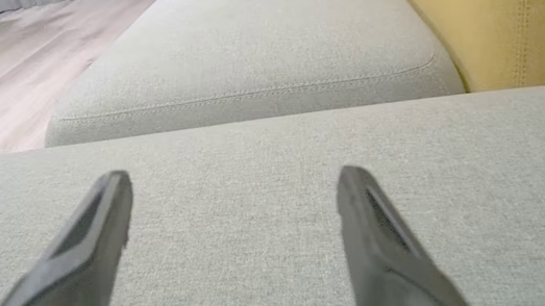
<question>I wonder if the spot at pixel (36, 102) is further away from the camera than the spot at pixel (446, 135). (yes/no)</question>
<answer>yes</answer>
<question>Given the spot at pixel (298, 127) and the spot at pixel (364, 262), return the one closer to the camera.</question>
<answer>the spot at pixel (364, 262)</answer>
<question>How far is the spot at pixel (36, 102) to the spot at pixel (446, 135) (inches)?</question>
<answer>68.2 inches</answer>
<question>Work out how far the spot at pixel (332, 305) is from the spot at pixel (364, 262). (Unit: inches)</question>
<answer>6.4 inches</answer>
<question>Of the spot at pixel (123, 201) and the spot at pixel (332, 305), which lies nearer to the camera?</question>
<answer>the spot at pixel (123, 201)</answer>
